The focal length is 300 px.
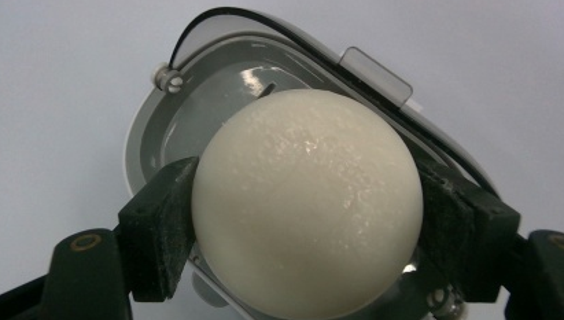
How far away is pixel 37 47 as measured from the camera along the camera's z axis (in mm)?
175

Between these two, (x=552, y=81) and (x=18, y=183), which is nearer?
(x=552, y=81)

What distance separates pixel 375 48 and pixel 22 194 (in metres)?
0.209

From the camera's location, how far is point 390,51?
149mm

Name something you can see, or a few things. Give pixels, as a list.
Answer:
- grey lidded container [194, 113]
- cream-white ball [306, 205]

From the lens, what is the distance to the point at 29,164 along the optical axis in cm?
16.7

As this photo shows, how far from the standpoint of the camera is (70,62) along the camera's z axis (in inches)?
6.75

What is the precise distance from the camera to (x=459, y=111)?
14.3cm

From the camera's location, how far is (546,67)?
14.0 centimetres

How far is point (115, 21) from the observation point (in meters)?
0.171

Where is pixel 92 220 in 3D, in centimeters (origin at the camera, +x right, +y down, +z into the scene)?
(-10.2, 3.3, 15.8)

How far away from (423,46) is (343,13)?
4.3cm

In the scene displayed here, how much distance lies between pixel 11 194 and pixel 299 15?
19.0 cm

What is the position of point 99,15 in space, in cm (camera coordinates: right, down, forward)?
(-10.8, -8.5, 17.3)

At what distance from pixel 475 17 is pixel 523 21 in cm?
2.1

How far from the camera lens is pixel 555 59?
14.0 centimetres

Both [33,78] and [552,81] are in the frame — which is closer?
[552,81]
